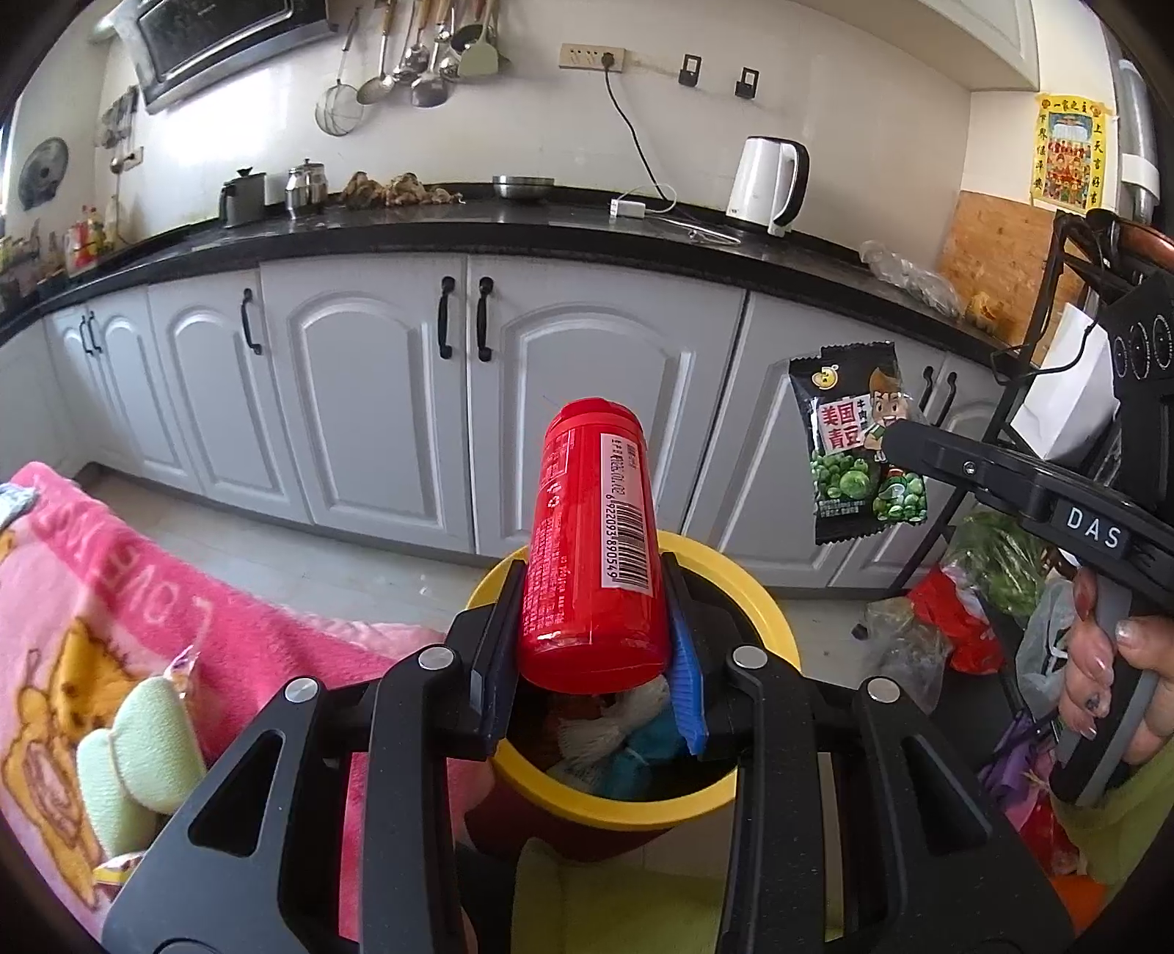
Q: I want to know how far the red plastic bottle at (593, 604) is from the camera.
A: About 8.9 cm
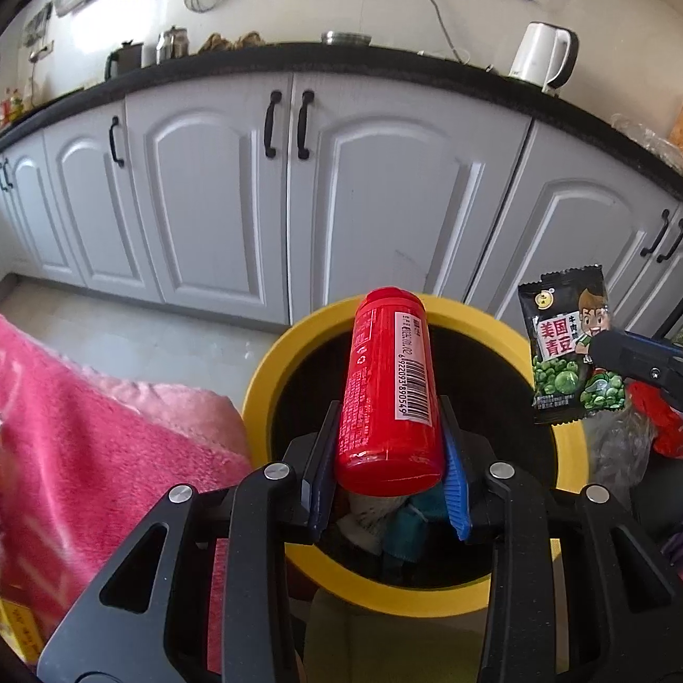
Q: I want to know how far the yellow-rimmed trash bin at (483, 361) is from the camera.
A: About 31.8 cm
